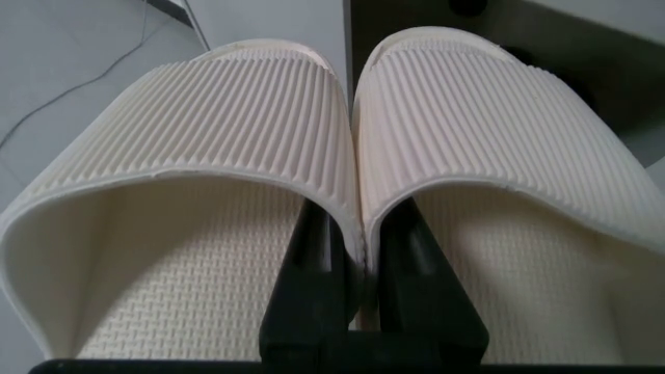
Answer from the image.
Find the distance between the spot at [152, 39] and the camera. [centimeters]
It's 126.4cm away.
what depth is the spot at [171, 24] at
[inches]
50.6in or so.
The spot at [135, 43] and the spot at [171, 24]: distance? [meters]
It comes to 0.150m.
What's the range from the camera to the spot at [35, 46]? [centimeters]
Roughly 134.0cm.
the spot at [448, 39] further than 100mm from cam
Yes.
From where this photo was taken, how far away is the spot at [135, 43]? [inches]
Around 50.1in.
